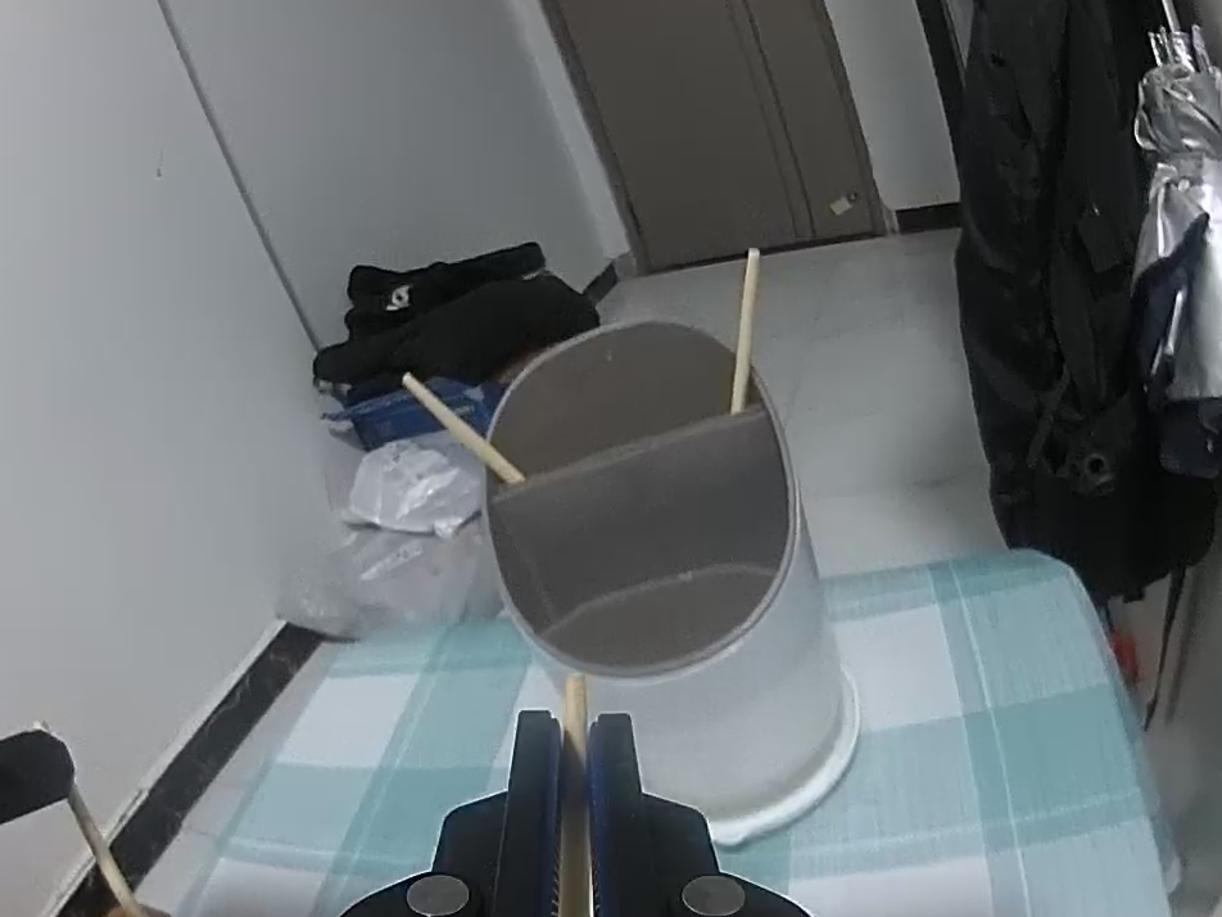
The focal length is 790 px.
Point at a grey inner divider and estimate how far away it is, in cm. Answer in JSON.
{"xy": [651, 549], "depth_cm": 28.7}
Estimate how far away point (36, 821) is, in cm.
85.4
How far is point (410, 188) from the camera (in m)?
1.67
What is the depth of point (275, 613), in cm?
128.2
